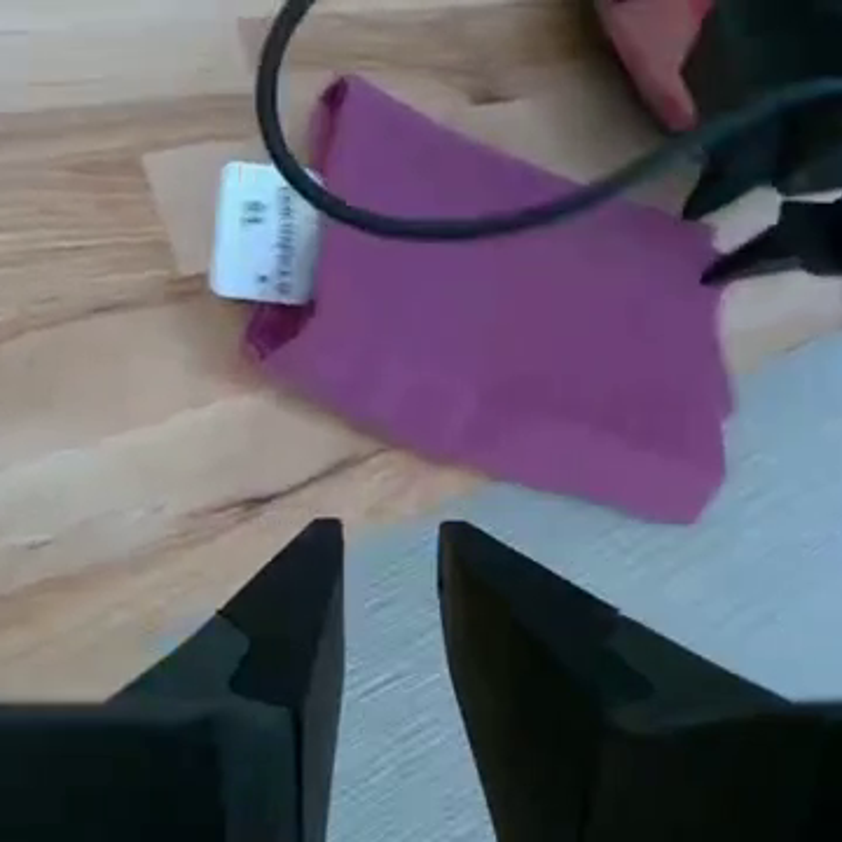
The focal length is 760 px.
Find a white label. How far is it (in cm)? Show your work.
Position in the image: (267, 218)
Edge pixels: (260, 299), (273, 167)
Apparent size = √((273 − 260)² + (299 − 167)²) = 133 px
Actual size ≈ 5.0 cm
Distance from the camera = focal length × actual size / apparent size = 760 × 5.0 / 133 = 28.6 cm
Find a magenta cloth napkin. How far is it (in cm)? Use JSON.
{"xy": [518, 352], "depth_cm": 32.4}
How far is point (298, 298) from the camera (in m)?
0.278
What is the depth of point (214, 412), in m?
0.261
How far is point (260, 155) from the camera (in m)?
0.277
